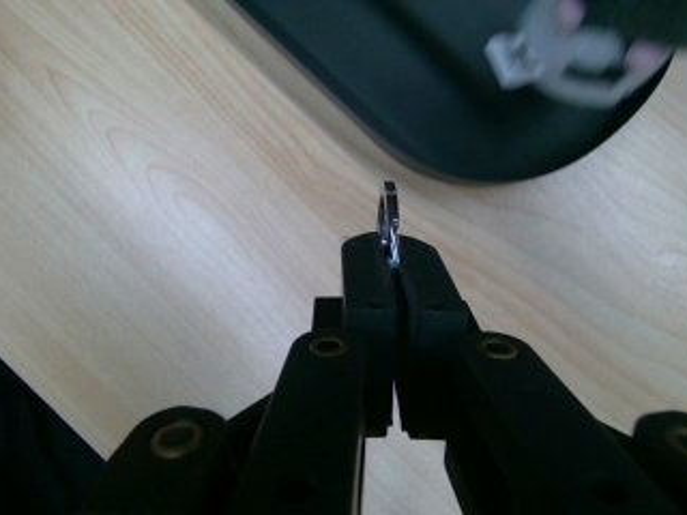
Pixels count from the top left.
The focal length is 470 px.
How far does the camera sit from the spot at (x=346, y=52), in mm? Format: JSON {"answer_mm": 237}
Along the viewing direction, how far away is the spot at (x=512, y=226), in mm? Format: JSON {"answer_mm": 235}
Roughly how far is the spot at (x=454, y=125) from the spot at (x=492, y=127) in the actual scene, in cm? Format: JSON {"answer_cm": 1.9}
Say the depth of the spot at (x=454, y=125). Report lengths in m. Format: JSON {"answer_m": 0.235}
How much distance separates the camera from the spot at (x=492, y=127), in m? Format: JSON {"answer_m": 0.233}
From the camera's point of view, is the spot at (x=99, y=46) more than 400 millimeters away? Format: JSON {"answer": false}
